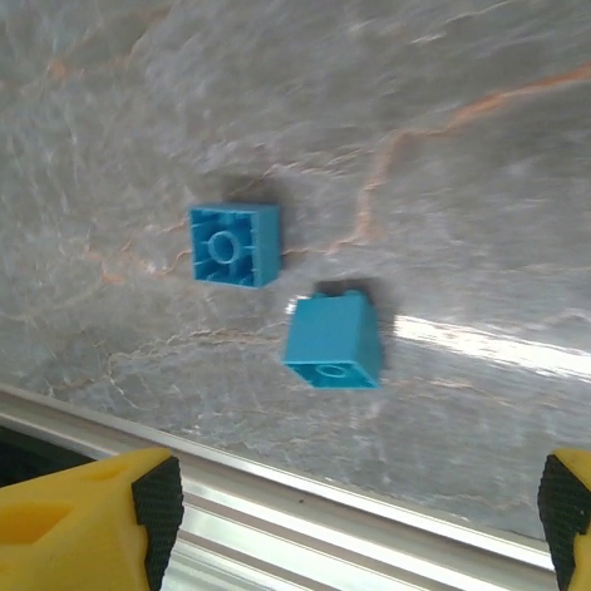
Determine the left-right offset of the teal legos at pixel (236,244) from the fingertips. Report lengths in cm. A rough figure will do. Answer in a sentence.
The sideways correction needed to align the end effector with the teal legos at pixel (236,244) is 5 centimeters to the left.
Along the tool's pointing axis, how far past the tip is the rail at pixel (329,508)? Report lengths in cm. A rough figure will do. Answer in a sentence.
Along the tool axis, the rail at pixel (329,508) sits beyond the tool tip by 11 centimeters.
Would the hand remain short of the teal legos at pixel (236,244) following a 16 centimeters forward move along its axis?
no
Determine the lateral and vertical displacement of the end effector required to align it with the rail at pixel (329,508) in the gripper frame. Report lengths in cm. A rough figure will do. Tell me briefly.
You'd move 2 centimeters to the left and 14 centimeters down.
